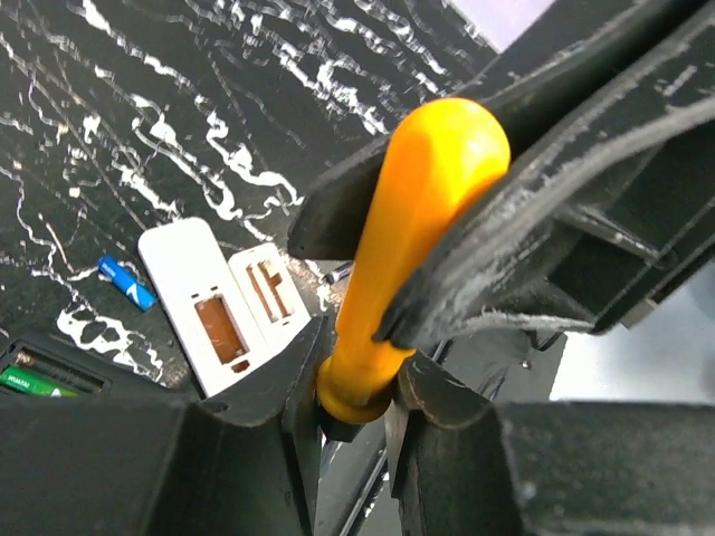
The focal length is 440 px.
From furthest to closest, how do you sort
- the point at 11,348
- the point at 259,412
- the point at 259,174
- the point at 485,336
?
the point at 485,336 > the point at 259,174 > the point at 11,348 > the point at 259,412

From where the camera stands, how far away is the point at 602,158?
0.213ft

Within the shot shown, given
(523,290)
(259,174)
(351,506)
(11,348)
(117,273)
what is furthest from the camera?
(259,174)

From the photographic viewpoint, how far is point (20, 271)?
266 millimetres

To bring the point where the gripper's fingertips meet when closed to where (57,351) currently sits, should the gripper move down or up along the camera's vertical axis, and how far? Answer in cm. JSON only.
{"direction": "down", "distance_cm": 2.7}

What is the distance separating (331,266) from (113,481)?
1.096 feet

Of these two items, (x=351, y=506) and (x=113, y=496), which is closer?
(x=113, y=496)

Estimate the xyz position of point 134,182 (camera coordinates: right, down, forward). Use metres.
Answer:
(-0.163, -0.065, 0.313)

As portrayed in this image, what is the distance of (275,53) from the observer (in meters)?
0.409

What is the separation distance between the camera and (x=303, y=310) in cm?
32.0

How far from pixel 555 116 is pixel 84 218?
1.007 ft

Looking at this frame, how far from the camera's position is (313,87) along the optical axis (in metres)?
0.416

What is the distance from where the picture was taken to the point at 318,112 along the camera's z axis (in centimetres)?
41.0

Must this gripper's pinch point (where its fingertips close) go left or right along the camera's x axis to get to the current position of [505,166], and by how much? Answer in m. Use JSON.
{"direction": "right", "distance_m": 0.023}

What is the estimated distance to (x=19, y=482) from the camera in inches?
1.19

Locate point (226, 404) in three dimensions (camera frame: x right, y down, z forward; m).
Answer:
(-0.023, 0.023, 0.075)

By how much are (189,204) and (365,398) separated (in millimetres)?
273

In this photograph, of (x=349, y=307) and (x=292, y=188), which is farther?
(x=292, y=188)

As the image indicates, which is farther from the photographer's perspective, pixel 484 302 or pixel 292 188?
pixel 292 188

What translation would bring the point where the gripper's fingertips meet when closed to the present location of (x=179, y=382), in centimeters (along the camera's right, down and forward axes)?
(-11.7, 5.4, 13.7)

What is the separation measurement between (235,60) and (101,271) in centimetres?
22.2

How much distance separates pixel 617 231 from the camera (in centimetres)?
9.1

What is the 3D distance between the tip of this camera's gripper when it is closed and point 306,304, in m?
0.199

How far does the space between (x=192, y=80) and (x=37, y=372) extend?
250 millimetres

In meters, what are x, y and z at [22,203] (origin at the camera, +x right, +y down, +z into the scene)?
(-0.217, -0.044, 0.278)

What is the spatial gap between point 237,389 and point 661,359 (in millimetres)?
600

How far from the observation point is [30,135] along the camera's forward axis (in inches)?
11.50
